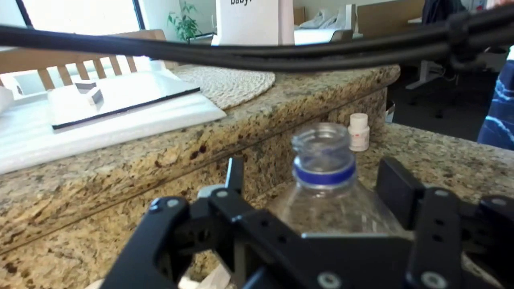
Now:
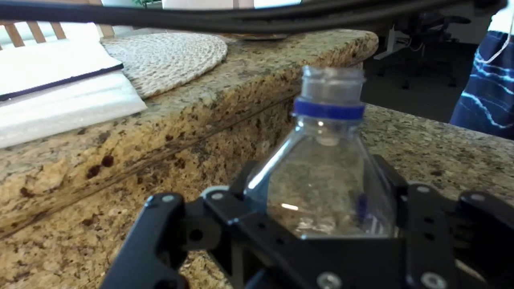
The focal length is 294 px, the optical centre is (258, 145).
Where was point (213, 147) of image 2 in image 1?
[267, 148]
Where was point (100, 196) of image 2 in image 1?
[193, 175]
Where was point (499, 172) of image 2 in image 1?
[502, 175]
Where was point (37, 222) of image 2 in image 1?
[158, 187]
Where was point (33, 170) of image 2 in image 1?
[161, 150]
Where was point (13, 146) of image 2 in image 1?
[142, 138]
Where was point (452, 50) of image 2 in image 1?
[489, 80]
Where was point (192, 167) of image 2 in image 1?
[252, 162]
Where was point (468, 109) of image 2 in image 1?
[493, 131]
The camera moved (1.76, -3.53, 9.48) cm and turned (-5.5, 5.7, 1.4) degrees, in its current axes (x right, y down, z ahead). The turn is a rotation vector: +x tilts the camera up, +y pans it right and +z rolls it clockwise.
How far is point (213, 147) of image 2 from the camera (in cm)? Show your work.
Match in image 1: (267, 148)
Lens distortion: small
Corrected for the turn = (267, 148) rotated by (5.5, -5.7, -1.4) degrees = (237, 120)
Parallax in y = 120 - 147 = -27 px
Pixels from centre = 120 - 145 = -25 px
Depth = (focal length * move down - pixels from centre * move ahead) / parallax = (294 * (-3.53) - (-25) * 9.48) / (-27) = (-1037.82 - (-237)) / (-27) = -800.82 / (-27) = 29.7 cm
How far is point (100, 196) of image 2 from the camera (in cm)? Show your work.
Match in image 1: (193, 175)
Lens distortion: small
Corrected for the turn = (193, 175) rotated by (5.5, -5.7, -1.4) degrees = (162, 149)
Parallax in x = 162 - 100 = 62 px
Pixels from centre = 162 - 258 = -96 px
Depth = (focal length * move right - pixels from centre * move ahead) / parallax = (294 * 1.76 - (-96) * 9.48) / 62 = (517.44 - (-910.08)) / 62 = 1427.52 / 62 = 23.0 cm
